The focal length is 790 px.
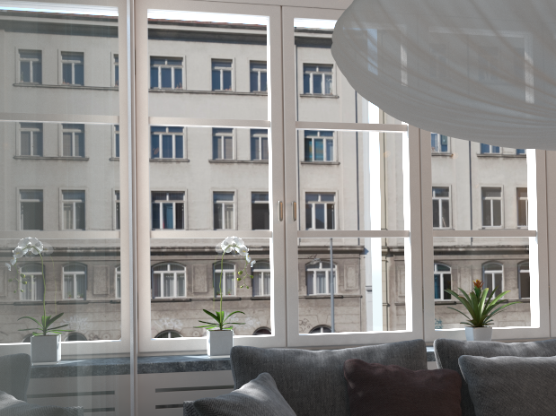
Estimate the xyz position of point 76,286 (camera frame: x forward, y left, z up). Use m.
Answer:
(0.86, 0.21, -0.08)

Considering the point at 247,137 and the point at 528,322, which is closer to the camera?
the point at 528,322

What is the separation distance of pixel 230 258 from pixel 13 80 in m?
59.4

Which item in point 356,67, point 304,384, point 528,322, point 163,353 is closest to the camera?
point 356,67

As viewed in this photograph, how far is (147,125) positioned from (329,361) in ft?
4.63

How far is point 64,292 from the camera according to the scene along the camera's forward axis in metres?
0.74

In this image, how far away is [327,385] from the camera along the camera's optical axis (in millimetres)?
3079

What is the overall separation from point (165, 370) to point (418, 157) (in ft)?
5.30

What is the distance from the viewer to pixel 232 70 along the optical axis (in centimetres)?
6061

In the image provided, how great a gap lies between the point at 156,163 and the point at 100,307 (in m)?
60.7

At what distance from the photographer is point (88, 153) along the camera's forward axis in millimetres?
1049

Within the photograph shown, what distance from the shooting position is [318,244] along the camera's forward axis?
191 feet

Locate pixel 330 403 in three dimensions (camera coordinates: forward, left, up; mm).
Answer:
(3045, -205, -760)

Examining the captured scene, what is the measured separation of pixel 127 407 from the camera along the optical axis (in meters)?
2.43

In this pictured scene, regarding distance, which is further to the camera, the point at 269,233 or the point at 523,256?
the point at 523,256

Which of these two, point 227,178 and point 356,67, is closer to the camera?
point 356,67

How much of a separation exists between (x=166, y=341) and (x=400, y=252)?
51.5 metres

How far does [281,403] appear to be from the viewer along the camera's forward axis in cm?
289

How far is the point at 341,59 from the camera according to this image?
165 centimetres

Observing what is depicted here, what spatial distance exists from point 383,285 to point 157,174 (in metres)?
19.4

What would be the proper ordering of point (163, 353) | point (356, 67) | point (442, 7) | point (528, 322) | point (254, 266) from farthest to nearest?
1. point (254, 266)
2. point (528, 322)
3. point (163, 353)
4. point (356, 67)
5. point (442, 7)

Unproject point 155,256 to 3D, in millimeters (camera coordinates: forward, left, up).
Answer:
(60576, 9143, -3724)

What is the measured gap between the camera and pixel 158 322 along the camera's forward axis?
59.8 m
